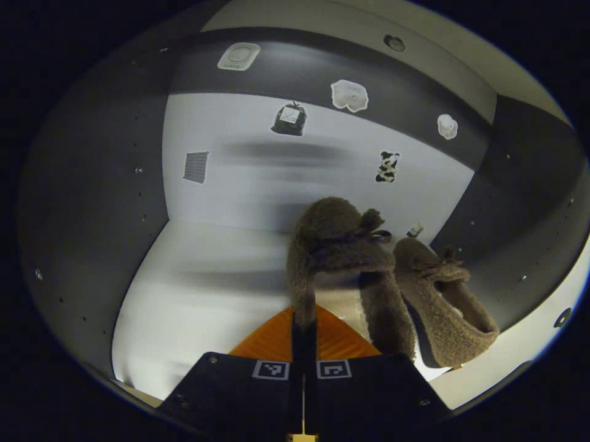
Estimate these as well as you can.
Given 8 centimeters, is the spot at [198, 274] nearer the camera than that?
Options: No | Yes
No
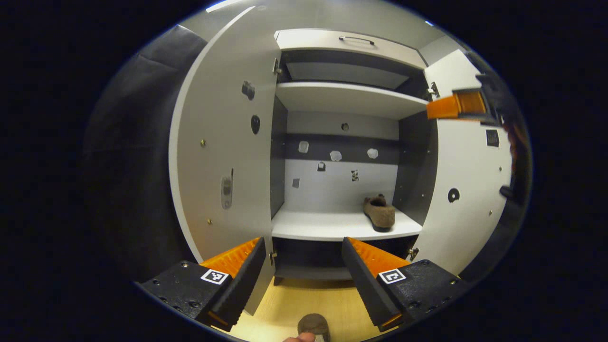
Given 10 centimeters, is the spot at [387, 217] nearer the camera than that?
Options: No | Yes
No
